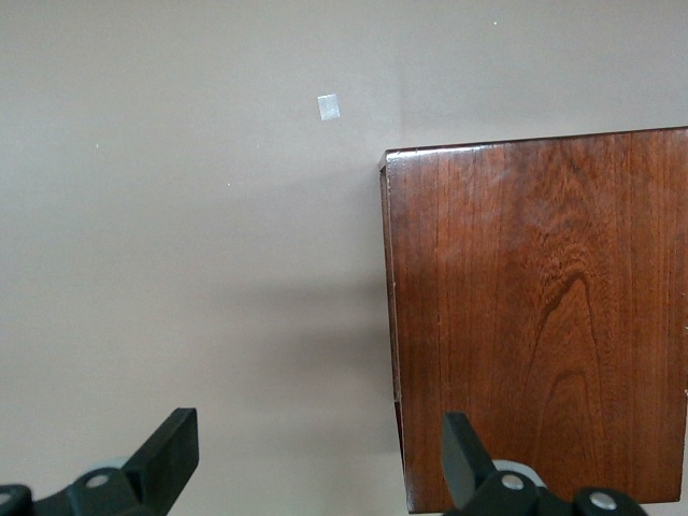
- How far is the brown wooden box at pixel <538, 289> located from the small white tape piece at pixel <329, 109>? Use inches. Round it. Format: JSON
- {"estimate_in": 13}
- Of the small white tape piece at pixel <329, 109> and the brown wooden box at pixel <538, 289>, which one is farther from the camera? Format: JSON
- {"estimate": "small white tape piece"}
